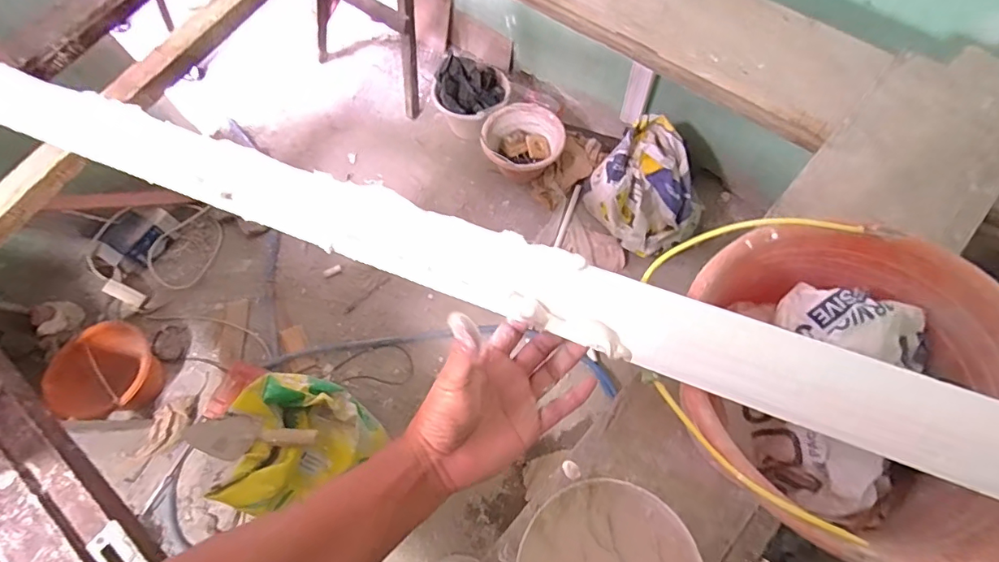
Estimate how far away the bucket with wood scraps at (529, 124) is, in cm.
158.5
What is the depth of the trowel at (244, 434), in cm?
98.7
